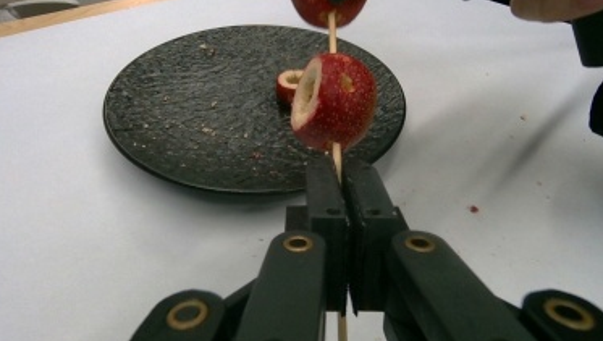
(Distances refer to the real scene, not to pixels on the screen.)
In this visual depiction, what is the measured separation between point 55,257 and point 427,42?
372mm

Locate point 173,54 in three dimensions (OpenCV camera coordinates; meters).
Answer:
(-0.105, -0.096, 0.287)

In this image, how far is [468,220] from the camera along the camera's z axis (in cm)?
20.3

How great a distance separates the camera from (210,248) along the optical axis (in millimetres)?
182

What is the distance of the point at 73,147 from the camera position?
0.232 meters

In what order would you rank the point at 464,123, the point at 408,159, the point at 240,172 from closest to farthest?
the point at 240,172
the point at 408,159
the point at 464,123

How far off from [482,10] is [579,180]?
1.027 feet

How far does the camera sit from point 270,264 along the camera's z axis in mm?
66

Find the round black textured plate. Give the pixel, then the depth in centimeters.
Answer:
(186, 112), 24.4 centimeters

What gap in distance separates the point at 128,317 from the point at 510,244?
19.7 cm

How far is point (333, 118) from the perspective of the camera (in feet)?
0.357

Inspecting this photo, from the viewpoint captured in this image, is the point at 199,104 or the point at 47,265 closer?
the point at 47,265

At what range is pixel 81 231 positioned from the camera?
0.609 ft

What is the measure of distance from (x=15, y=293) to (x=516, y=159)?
301 millimetres

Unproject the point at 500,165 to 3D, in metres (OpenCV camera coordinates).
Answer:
(0.136, -0.003, 0.238)

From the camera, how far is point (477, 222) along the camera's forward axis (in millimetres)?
202

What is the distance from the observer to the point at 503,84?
316mm

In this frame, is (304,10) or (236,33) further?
(236,33)
